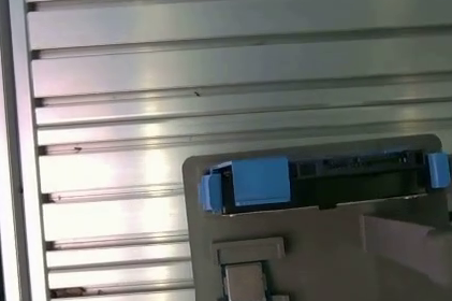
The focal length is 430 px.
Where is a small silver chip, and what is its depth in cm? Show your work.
Location: (245, 281)
Opposite edges: (224, 286), (265, 282)
Apparent size = √((265 - 224)² + (286 - 282)²) = 41 px
Real size ≈ 3.3 cm
Distance = focal length × real size / apparent size = 430 × 3.3 / 41 = 34.6 cm
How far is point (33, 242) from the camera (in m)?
0.352
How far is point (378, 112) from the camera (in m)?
0.360
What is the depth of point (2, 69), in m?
0.347
